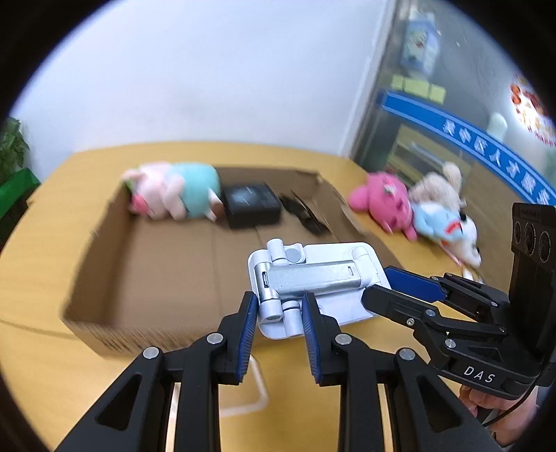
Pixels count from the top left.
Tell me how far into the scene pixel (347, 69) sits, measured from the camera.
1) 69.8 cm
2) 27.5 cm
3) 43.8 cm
1
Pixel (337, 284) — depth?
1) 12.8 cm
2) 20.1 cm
1
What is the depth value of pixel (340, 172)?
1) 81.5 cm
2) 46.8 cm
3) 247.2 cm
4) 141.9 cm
1
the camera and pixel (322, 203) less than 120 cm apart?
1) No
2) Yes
2
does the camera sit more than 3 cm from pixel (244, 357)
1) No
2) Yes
2
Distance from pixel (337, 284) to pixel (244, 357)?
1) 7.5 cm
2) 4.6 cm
1
